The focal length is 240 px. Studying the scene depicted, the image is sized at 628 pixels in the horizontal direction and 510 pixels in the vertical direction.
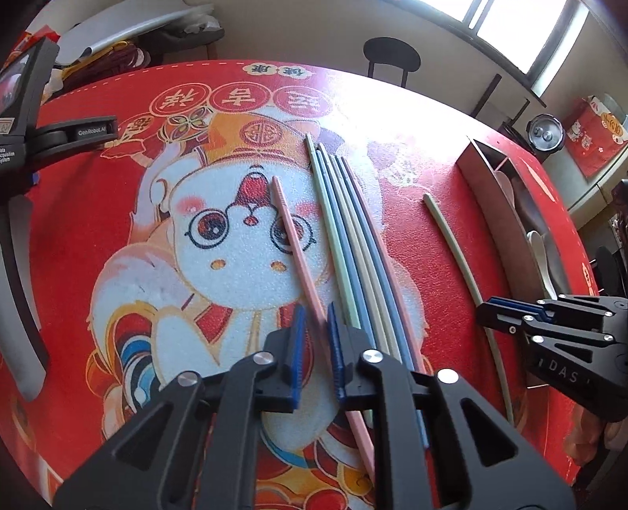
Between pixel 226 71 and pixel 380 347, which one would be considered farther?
pixel 226 71

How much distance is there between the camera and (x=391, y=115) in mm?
271

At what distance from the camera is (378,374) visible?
70 millimetres

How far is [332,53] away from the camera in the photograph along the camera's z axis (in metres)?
0.79

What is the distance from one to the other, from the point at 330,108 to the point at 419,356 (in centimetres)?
26.1

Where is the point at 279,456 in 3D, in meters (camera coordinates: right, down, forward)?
(-0.018, 0.106, 0.094)

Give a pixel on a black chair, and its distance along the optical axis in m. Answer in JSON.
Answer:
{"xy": [390, 54], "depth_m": 0.599}

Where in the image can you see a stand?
(22,129)

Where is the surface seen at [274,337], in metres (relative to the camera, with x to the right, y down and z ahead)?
(-0.016, 0.033, 0.093)

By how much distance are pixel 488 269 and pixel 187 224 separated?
25.1 centimetres

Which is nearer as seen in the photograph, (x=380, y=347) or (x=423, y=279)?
(x=380, y=347)

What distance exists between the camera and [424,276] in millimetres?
164

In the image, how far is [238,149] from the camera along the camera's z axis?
0.18 m

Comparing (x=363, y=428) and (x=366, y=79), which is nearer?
(x=363, y=428)

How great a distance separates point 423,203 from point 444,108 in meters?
0.31

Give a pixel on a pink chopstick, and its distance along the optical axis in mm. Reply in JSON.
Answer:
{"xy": [293, 236], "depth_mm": 154}

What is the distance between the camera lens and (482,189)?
8.45 inches

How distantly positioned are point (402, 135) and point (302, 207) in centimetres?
17.6

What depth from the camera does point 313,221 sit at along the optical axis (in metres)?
0.16

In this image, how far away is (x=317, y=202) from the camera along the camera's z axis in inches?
6.81
